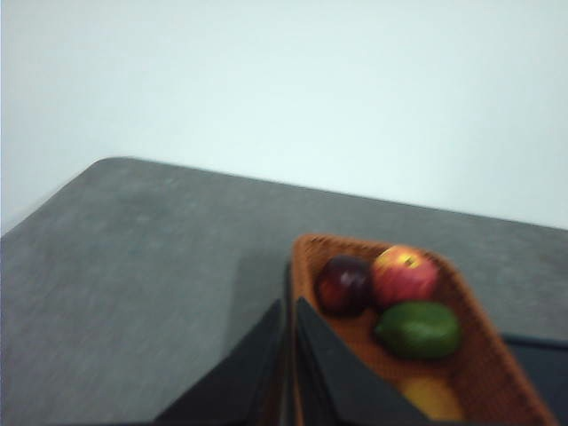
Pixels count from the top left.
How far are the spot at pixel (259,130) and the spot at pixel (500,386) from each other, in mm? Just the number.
534
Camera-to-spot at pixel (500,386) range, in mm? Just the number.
346
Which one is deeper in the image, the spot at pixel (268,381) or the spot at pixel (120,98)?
spot at pixel (120,98)
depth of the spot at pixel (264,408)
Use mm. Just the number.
86
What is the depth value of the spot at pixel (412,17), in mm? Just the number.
649
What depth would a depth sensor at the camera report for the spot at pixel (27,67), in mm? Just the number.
651
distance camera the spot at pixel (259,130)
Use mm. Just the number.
722
